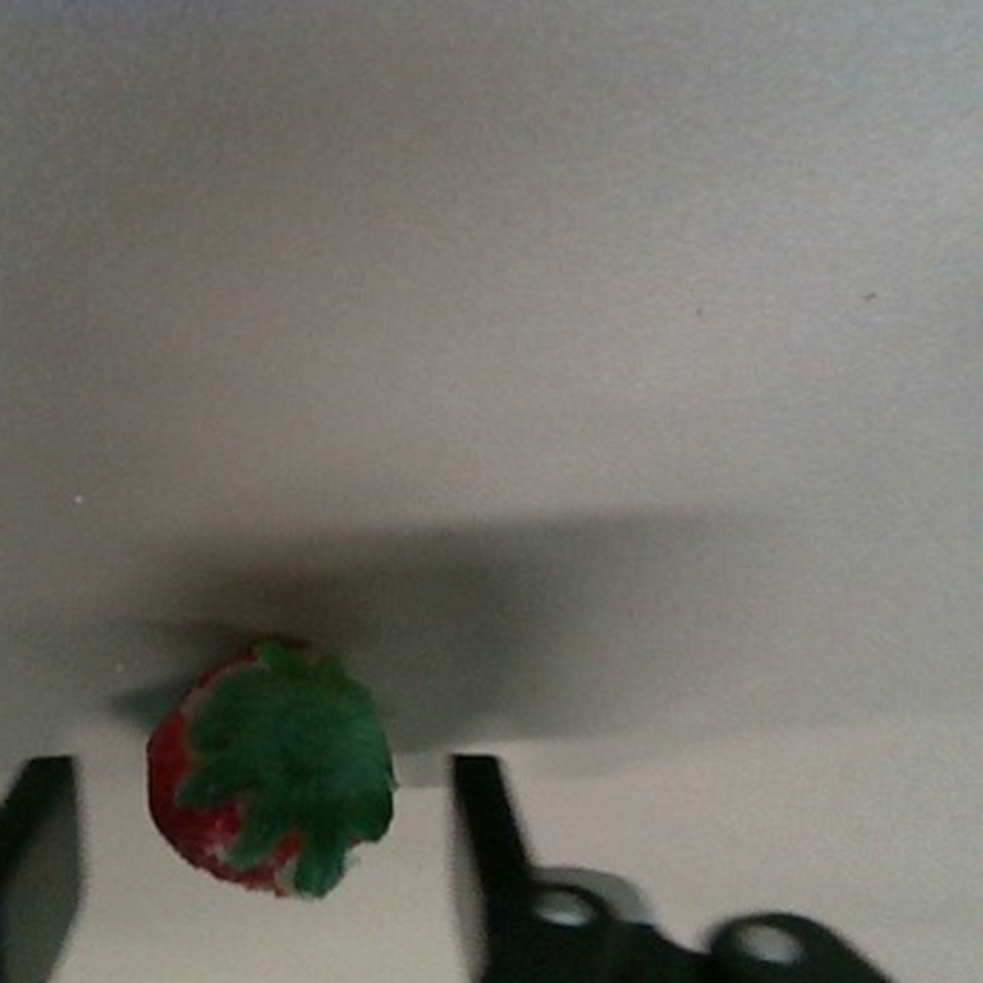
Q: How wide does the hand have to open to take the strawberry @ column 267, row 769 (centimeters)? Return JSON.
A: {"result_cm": 3.0}
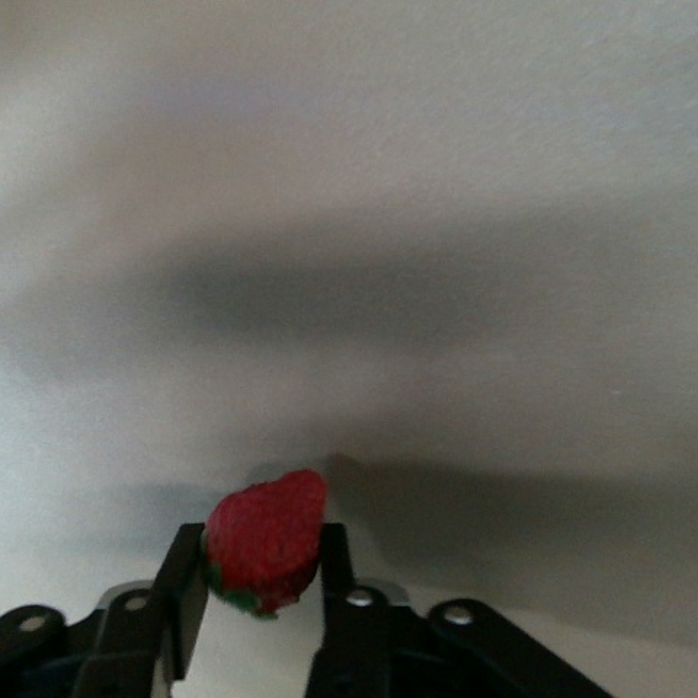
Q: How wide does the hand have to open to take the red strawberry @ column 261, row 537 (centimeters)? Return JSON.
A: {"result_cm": 2.8}
